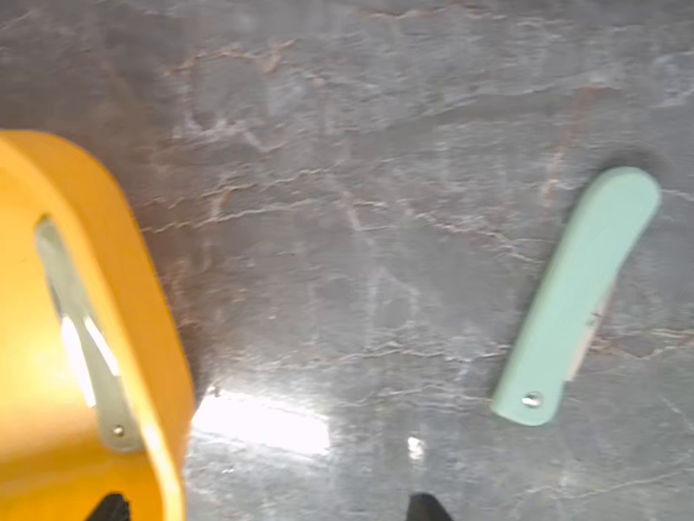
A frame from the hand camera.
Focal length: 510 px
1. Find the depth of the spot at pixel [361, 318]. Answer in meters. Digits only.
0.210
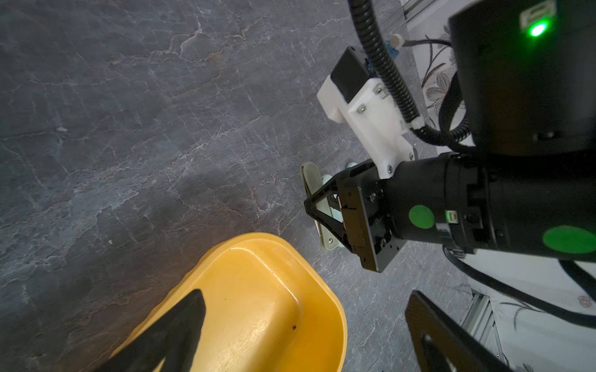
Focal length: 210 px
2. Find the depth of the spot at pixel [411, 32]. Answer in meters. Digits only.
0.527
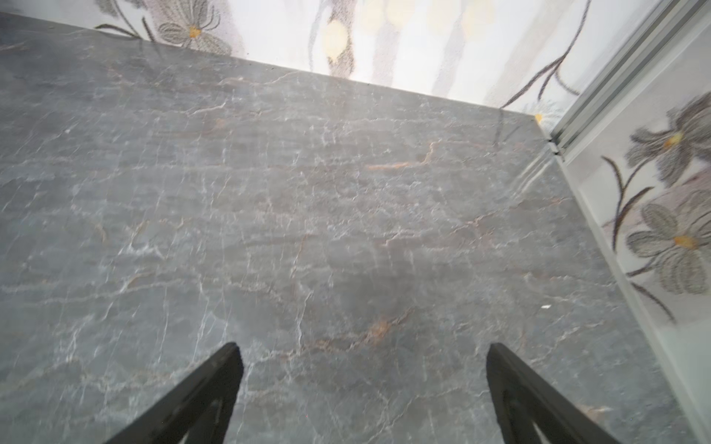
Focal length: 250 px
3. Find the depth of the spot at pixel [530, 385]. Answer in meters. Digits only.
0.073
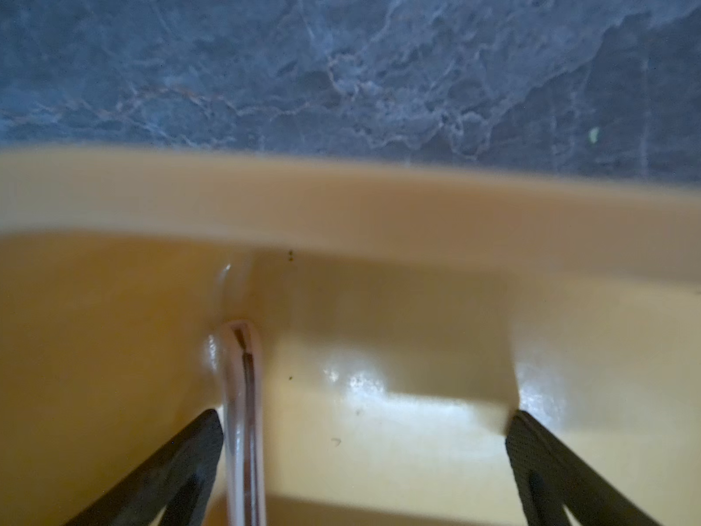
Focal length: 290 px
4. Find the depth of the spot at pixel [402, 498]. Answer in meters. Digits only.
0.105
